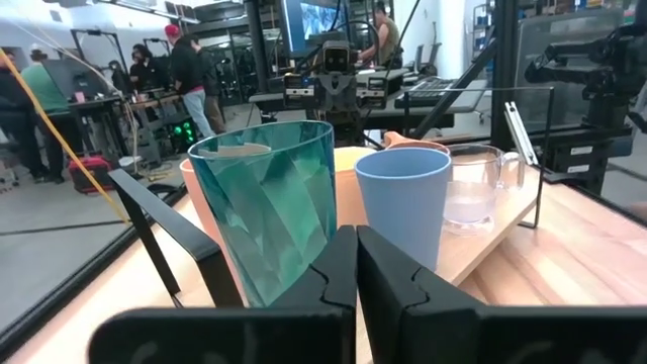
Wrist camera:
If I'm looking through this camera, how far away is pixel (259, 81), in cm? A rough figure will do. 128
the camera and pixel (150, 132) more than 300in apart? No
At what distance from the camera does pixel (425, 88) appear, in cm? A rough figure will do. 116
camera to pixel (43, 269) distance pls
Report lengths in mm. 2225
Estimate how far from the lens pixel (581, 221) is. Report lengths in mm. 427
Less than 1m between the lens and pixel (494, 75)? Yes
